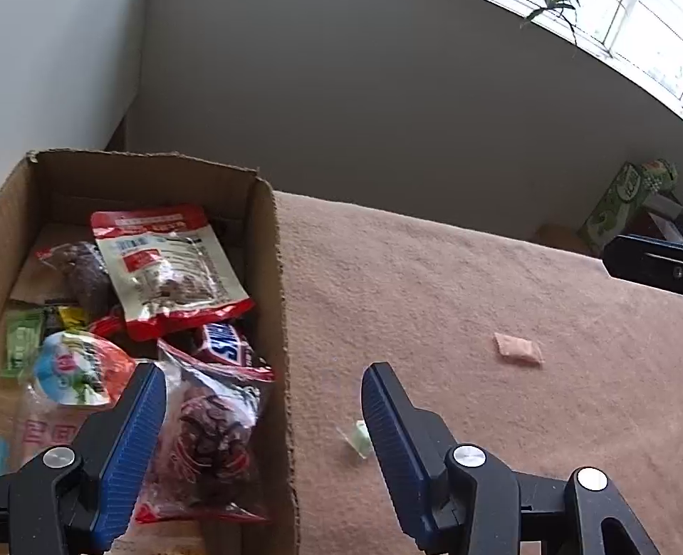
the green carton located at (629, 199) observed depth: 91.7 cm.
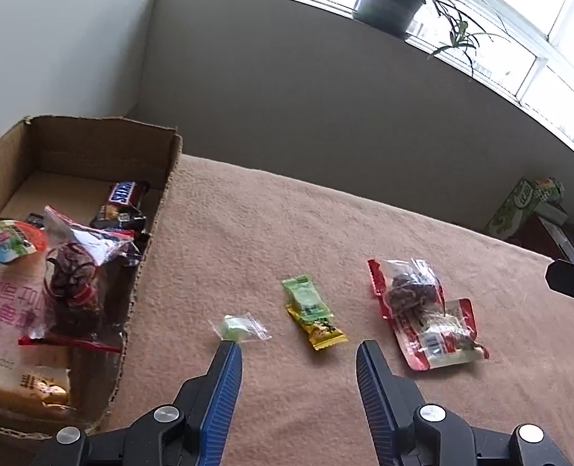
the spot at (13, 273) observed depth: 14.9 cm.
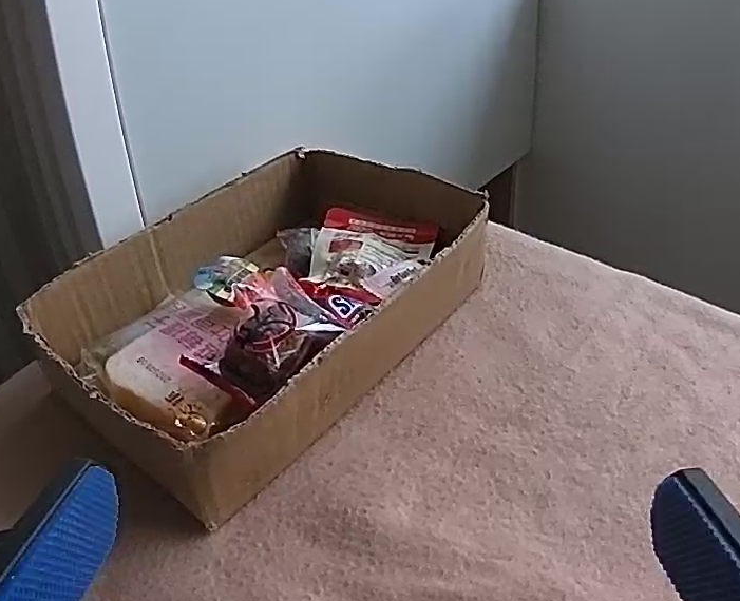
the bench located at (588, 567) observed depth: 26.1 cm.
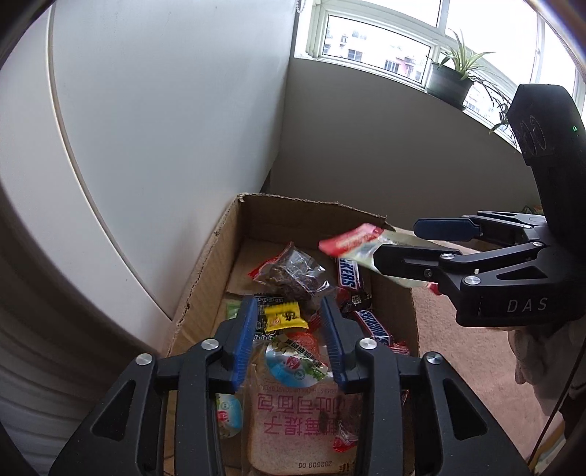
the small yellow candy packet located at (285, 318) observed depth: 17.9 cm.
